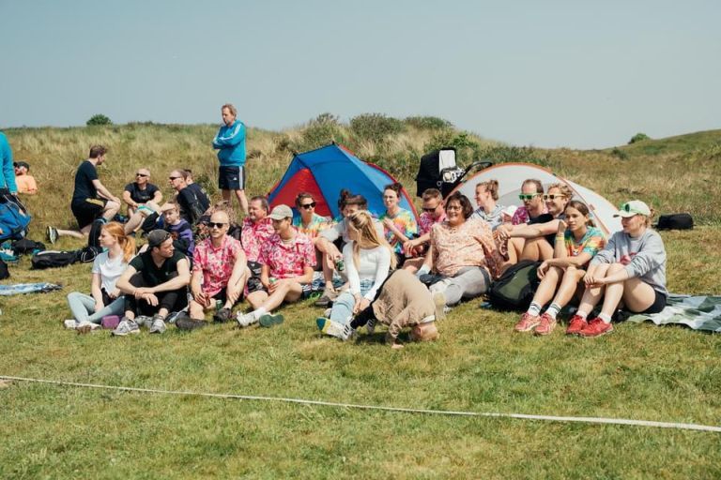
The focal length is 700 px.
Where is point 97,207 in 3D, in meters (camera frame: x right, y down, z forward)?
(-4.14, -0.51, 11.01)

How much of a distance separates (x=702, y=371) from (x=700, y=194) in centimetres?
935

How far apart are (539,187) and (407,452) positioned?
402 centimetres

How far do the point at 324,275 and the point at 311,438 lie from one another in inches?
138

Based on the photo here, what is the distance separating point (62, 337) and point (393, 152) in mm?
10322

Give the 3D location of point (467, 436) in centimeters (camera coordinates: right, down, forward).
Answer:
(57, 105, 375)

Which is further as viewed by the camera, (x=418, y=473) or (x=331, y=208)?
(x=331, y=208)

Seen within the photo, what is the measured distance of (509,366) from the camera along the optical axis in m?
4.84

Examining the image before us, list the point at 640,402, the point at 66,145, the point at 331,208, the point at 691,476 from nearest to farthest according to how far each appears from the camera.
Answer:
the point at 691,476 < the point at 640,402 < the point at 331,208 < the point at 66,145

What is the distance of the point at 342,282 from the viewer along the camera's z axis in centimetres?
727

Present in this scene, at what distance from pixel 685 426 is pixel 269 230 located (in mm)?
5083

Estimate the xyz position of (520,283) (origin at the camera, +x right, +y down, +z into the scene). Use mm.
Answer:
(1441, 393, 6309)

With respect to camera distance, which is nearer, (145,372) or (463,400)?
(463,400)

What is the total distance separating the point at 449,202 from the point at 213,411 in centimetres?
345

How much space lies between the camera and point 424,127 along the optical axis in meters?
20.0

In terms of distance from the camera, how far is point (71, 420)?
4.32 meters

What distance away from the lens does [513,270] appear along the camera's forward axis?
6.47m

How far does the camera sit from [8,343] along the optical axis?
6527 mm

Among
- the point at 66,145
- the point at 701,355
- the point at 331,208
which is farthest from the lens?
the point at 66,145

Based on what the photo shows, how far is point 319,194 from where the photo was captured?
10.2 meters

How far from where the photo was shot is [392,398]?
4.37 metres

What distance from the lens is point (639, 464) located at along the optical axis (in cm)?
333

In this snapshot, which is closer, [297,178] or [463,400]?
[463,400]
